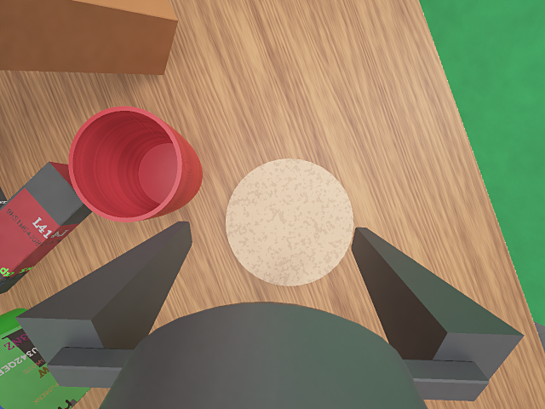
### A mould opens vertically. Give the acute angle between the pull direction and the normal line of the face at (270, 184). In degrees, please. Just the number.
0

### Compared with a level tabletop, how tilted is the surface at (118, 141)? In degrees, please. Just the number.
85

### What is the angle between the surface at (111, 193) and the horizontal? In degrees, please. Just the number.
86

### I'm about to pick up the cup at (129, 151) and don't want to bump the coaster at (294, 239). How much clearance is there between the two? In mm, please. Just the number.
25

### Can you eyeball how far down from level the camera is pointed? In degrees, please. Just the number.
88

